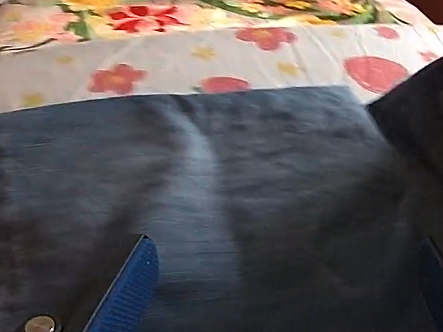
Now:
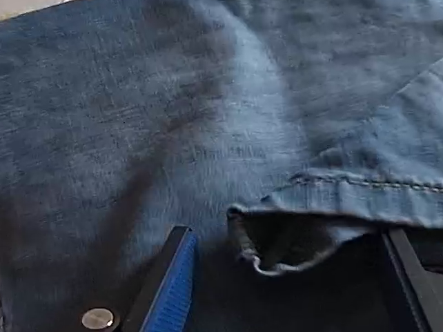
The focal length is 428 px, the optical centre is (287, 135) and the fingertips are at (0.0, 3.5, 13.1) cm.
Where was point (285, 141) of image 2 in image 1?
[212, 206]
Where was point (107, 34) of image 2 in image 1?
[105, 127]
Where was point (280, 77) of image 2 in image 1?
[216, 166]
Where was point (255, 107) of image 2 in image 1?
[196, 183]
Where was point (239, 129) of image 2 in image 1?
[183, 195]
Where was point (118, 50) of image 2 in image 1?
[111, 138]
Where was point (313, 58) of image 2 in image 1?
[241, 155]
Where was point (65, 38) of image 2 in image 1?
[78, 126]
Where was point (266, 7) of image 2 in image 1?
[214, 118]
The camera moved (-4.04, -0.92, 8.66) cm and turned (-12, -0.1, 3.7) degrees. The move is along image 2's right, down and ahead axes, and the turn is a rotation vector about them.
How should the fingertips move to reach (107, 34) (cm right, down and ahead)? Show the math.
Same point in image 1: (105, 127)
Lens distortion: too large to triangulate
Estimated depth ≈ 15.6 cm
Right of the camera ≈ -7.1 cm
Down from the camera ≈ -4.0 cm
From the fingertips = (right, down, depth) - fingertips = (-7.1, -4.0, 15.6) - (0.0, 3.5, 13.1) = (-7.1, -7.5, 2.5) cm
Between the fingers? no
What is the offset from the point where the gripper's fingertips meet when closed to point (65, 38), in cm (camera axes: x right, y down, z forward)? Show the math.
Same point in image 1: (78, 126)
Lens distortion: too large to triangulate
Estimated depth ≈ 15.0 cm
Right of the camera ≈ -8.8 cm
Down from the camera ≈ -3.8 cm
From the fingertips = (right, down, depth) - fingertips = (-8.8, -3.8, 15.0) - (0.0, 3.5, 13.1) = (-8.8, -7.3, 1.9) cm
Between the fingers? no
